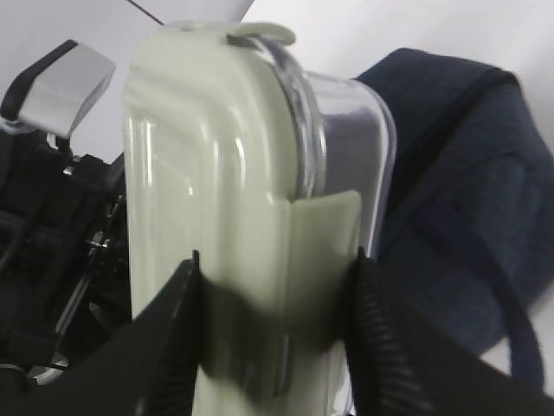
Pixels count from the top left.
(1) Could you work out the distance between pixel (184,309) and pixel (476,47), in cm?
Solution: 41.6
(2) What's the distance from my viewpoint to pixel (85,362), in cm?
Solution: 7.1
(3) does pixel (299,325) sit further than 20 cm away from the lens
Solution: no
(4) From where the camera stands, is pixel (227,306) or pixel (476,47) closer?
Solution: pixel (227,306)
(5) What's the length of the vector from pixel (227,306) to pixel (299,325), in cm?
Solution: 1.7
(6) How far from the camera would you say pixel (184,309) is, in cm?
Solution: 8.8
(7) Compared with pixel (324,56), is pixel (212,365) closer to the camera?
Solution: yes
